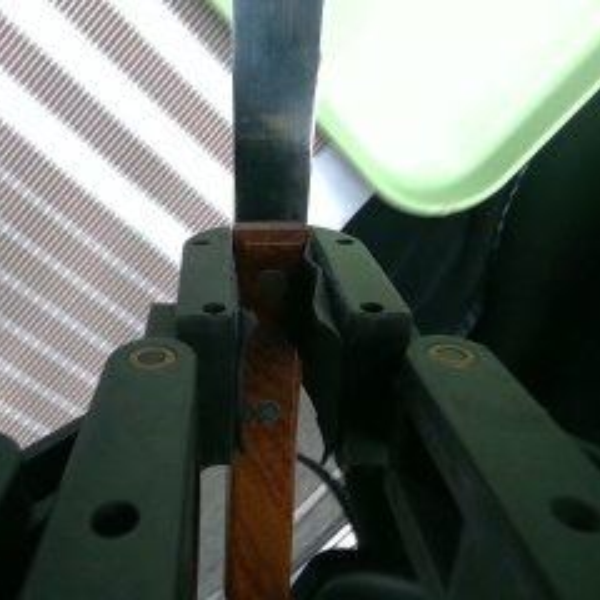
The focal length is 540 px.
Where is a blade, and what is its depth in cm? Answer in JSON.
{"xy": [271, 131], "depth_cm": 9.4}
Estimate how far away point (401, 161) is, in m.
0.184
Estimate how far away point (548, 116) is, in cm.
18.2
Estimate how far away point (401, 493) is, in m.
0.076
